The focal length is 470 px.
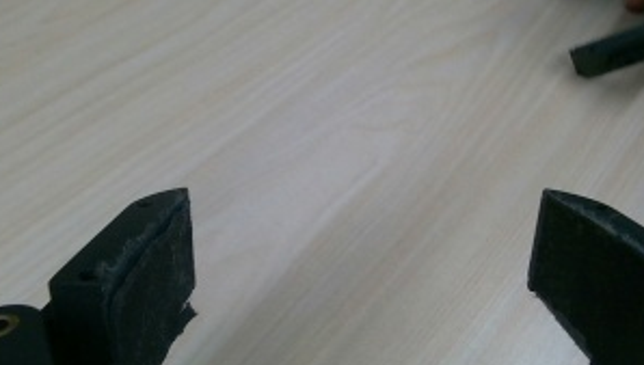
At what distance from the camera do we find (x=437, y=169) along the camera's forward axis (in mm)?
247

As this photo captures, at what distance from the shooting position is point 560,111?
27.5 cm

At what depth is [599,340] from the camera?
78 millimetres

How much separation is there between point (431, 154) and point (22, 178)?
0.661ft

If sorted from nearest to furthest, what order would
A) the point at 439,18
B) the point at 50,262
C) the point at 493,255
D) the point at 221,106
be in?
the point at 50,262, the point at 493,255, the point at 221,106, the point at 439,18

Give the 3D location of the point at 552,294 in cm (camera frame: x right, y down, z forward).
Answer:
(4.4, 2.2, 8.9)

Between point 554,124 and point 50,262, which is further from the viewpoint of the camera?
point 554,124

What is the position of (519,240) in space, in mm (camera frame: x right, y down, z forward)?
(98, 29, 233)

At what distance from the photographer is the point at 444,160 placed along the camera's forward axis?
0.250 meters

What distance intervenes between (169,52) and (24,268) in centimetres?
13.2

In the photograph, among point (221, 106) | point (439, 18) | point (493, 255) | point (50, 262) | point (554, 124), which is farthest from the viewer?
point (439, 18)

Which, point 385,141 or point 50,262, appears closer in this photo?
point 50,262

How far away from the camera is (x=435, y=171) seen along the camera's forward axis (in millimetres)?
246

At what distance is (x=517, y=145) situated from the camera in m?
0.259

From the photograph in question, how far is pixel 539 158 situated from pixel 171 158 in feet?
0.641

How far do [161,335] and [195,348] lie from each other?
0.408ft

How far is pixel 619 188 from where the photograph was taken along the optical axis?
0.253 metres

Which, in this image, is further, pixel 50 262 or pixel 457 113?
pixel 457 113

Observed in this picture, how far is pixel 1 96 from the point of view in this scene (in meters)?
0.237

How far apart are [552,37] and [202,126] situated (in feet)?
0.753

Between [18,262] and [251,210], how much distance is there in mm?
103

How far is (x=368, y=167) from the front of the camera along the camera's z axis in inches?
9.55

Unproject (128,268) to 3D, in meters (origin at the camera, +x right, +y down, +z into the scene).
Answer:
(-0.029, 0.013, 0.069)
